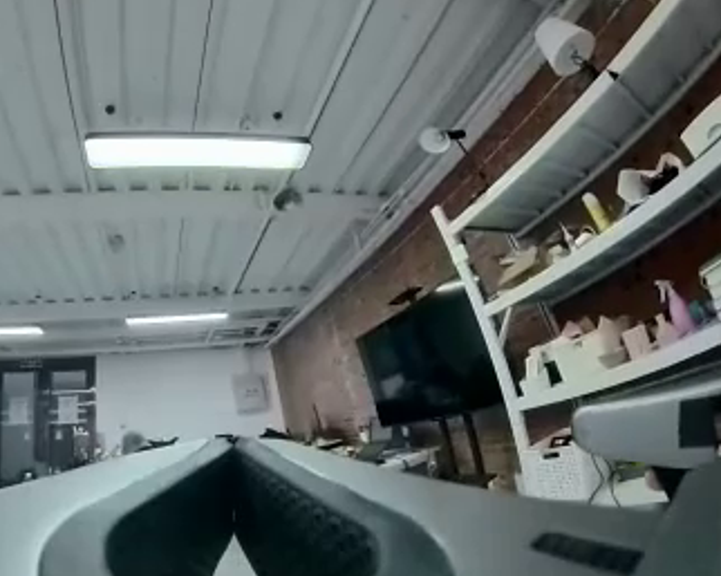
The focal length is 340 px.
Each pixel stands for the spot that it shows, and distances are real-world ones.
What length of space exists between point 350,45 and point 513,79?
1.08m

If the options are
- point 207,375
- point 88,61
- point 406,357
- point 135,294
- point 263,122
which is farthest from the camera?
point 207,375

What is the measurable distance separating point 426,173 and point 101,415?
5144 mm

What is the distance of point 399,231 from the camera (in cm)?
303.5

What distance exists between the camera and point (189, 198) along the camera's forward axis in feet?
7.11

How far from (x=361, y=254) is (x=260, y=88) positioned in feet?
5.98

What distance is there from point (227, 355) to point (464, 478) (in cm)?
428.3

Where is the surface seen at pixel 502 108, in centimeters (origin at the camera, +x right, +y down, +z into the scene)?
(96.5, -110.1, 210.4)

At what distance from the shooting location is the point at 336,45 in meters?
1.66

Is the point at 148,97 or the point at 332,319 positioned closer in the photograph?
the point at 148,97

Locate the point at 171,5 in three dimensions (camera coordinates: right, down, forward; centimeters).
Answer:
(-73.5, -131.2, 108.5)

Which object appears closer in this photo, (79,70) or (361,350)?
(79,70)

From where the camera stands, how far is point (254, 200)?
2459mm

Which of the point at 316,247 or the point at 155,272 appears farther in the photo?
the point at 316,247

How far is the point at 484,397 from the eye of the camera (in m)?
1.85

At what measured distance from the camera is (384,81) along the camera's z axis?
79.53 inches

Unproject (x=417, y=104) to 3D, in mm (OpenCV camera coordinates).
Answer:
(460, -1259, 2302)

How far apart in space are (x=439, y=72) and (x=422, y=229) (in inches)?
46.09

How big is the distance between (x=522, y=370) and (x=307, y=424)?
10.799ft

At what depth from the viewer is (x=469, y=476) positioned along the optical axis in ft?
6.46

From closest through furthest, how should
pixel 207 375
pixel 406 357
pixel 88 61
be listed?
pixel 88 61, pixel 406 357, pixel 207 375

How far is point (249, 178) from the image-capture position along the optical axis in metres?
2.35

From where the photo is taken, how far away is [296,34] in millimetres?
1506
